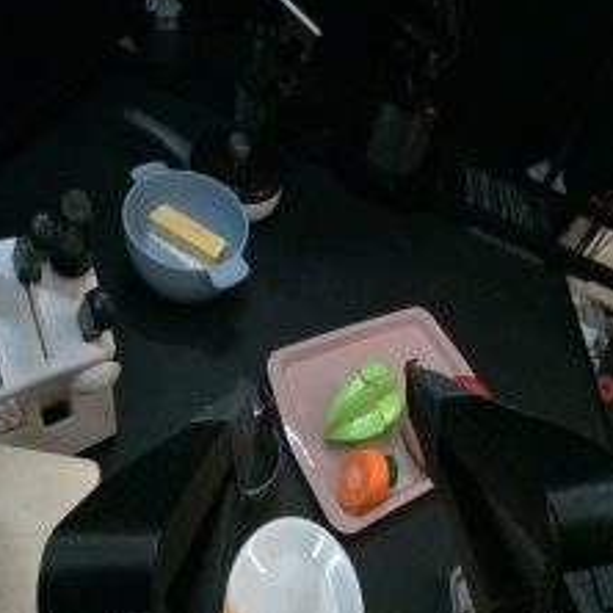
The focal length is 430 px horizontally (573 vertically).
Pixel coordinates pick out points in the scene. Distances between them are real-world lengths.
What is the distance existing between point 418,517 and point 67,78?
21.70 inches

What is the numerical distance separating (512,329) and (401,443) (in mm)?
210

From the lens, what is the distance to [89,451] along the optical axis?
309 millimetres

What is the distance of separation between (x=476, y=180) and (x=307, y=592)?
54.1 centimetres

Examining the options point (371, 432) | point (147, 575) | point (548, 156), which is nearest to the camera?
point (147, 575)

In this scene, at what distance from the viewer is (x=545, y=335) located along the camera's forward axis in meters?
0.50

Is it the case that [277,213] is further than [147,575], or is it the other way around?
[277,213]

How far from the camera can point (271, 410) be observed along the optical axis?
0.36 meters

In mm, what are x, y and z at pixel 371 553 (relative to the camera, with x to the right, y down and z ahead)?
(48, 138, 314)

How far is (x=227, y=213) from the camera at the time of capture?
0.44 m

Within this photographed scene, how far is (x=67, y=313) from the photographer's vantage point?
0.26 metres

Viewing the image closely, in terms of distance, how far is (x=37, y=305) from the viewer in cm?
25.1

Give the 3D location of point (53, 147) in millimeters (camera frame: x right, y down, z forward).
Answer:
(-275, -130, 484)

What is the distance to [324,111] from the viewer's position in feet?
2.16

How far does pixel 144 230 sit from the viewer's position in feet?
1.40

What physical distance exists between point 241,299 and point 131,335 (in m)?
0.10

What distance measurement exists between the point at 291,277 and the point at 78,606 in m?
0.39

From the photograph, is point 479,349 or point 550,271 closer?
point 479,349

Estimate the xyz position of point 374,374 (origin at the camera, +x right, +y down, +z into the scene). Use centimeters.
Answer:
(5.7, 4.3, 36.1)

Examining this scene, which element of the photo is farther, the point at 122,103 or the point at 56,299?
the point at 122,103

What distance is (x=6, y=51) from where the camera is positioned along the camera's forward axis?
481mm

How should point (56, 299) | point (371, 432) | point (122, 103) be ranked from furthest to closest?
1. point (122, 103)
2. point (371, 432)
3. point (56, 299)

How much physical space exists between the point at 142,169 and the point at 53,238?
26.8 centimetres
